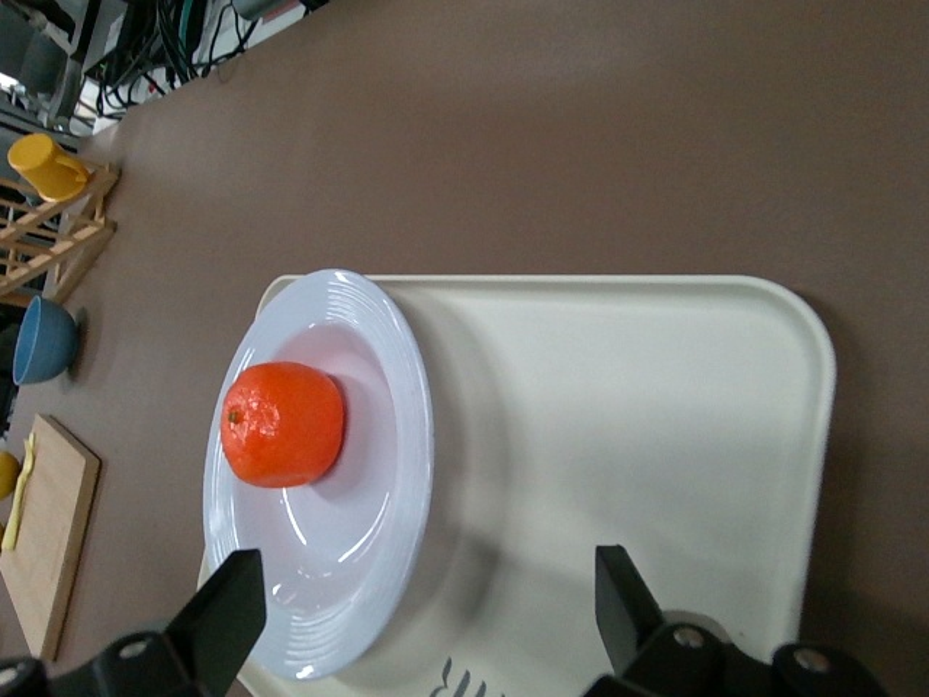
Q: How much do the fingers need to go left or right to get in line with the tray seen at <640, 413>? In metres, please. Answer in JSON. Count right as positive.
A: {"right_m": 0.079}
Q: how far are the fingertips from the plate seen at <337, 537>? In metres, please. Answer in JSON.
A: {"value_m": 0.189}
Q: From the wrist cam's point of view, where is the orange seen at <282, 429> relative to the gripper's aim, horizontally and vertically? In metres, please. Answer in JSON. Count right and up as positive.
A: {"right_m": -0.088, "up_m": 0.001}
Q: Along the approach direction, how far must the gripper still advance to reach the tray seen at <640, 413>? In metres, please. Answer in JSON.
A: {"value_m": 0.058}
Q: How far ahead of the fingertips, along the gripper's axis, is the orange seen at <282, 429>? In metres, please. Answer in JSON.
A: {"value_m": 0.141}
